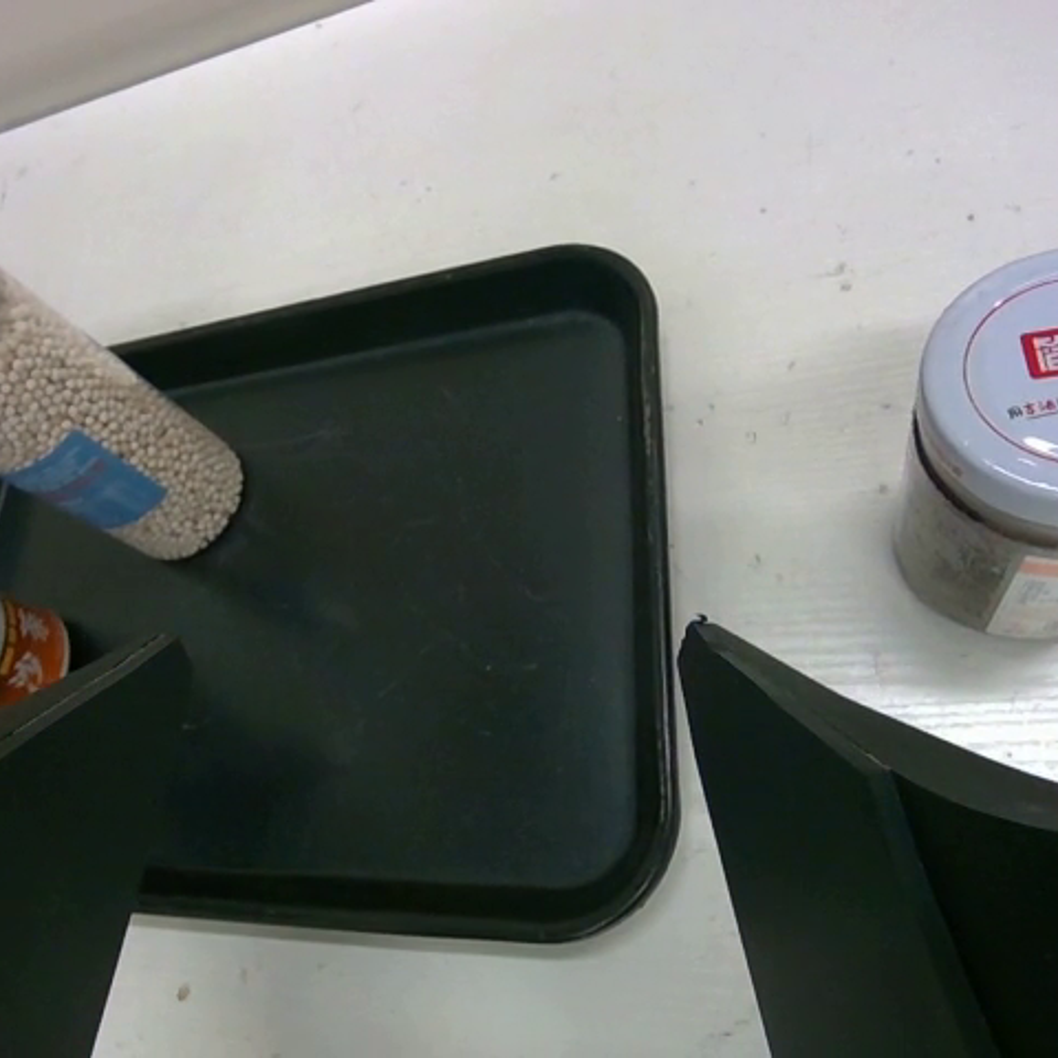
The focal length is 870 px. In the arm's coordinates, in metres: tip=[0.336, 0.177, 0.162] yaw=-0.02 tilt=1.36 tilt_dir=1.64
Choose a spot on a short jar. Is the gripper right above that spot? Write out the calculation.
Short jar: pixel (1026, 530)
Spot straight below the gripper: (623, 792)
Error right in the picture ≈ 0.106 m
Error up in the picture ≈ 0.031 m
Picture right, in the arm's axes = (cos(yaw), sin(yaw)) = (cos(-0.02), sin(-0.02)) = (1.000, -0.020)
Picture up, in the arm's axes = (-sin(yaw), cos(yaw)) = (0.020, 1.000)
Move = error right * picture right + error up * picture up = 0.106 * (1.000, -0.020) + 0.031 * (0.020, 1.000) = (0.107, 0.029) m
New position = tip + move = (0.336, 0.177) + (0.107, 0.029) = (0.443, 0.206) m
Length of the move = sqrt(0.107^2 + 0.029^2) = 0.111 m
Lined up (within 0.02 m)? 0.111 >= 0.02, so no
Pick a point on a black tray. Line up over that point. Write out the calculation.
Black tray: pixel (424, 618)
Spot straight below the gripper: (623, 792)
Error right in the picture ≈ -0.065 m
Error up in the picture ≈ 0.067 m
Picture right, in the arm's axes = (cos(yaw), sin(yaw)) = (cos(-0.02), sin(-0.02)) = (1.000, -0.020)
Picture up, in the arm's axes = (-sin(yaw), cos(yaw)) = (0.020, 1.000)
Move = error right * picture right + error up * picture up = -0.065 * (1.000, -0.020) + 0.067 * (0.020, 1.000) = (-0.064, 0.068) m
New position = tip + move = (0.336, 0.177) + (-0.064, 0.068) = (0.272, 0.245) m
Length of the move = sqrt((-0.064)^2 + 0.068^2) = 0.093 m
Already lined up (within 0.02 m)? 0.093 >= 0.02, so no
